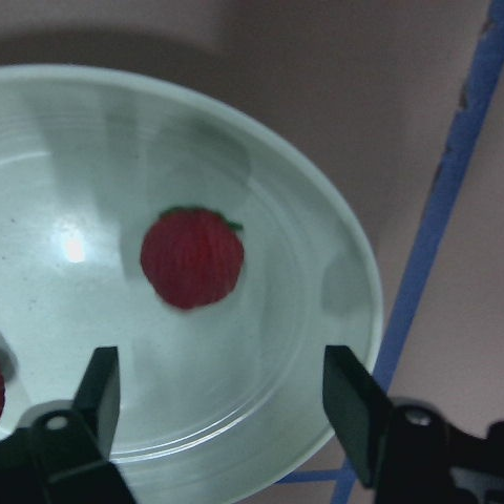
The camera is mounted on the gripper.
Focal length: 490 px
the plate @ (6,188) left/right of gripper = left
